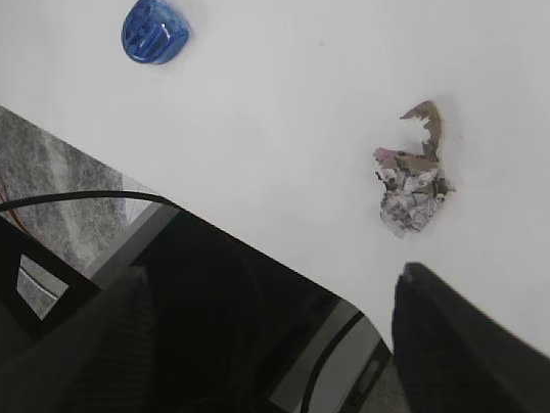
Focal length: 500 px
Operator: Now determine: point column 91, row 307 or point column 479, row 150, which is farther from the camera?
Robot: point column 479, row 150
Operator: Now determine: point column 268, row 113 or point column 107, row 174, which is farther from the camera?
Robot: point column 107, row 174
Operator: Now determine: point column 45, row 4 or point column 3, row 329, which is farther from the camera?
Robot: point column 3, row 329
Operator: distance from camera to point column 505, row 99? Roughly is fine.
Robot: 27 cm
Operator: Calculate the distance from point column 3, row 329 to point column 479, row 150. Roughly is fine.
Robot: 47 cm
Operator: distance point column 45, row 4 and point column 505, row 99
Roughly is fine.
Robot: 32 cm
